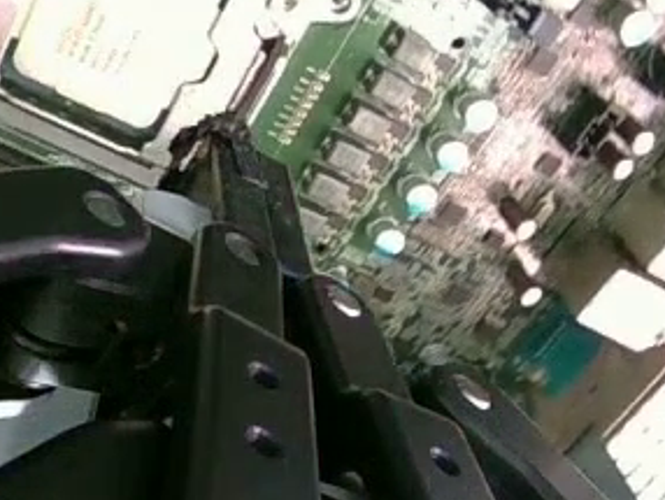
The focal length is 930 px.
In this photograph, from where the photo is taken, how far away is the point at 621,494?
9.95 inches

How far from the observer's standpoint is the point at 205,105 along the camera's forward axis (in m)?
0.230

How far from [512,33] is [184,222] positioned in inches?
5.35

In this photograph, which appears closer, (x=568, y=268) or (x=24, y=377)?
(x=24, y=377)

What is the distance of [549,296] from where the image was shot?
284 mm

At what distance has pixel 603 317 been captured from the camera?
254mm

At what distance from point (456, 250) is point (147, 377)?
0.568ft

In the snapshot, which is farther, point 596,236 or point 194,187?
point 596,236

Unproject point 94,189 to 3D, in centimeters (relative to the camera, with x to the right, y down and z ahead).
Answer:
(-3.0, -0.8, 11.5)

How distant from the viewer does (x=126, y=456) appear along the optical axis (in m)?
0.084

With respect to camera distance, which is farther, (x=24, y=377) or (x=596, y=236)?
(x=596, y=236)

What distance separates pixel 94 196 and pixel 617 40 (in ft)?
0.569

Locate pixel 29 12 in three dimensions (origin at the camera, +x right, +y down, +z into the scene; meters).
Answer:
(-0.072, -0.057, 0.211)

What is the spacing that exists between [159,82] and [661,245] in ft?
0.436

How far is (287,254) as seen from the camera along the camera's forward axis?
13.8 centimetres

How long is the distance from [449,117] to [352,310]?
128 mm

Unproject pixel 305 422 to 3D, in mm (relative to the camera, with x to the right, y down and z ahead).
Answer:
(-3, 17, 93)

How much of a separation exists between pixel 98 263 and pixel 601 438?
196 millimetres

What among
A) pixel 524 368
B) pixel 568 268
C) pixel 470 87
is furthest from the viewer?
pixel 524 368

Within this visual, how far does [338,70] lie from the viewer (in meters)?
0.239

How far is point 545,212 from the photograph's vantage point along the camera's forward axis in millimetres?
266

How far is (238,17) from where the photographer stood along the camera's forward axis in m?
0.220

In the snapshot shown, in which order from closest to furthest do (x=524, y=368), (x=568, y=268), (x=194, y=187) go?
(x=194, y=187) → (x=568, y=268) → (x=524, y=368)
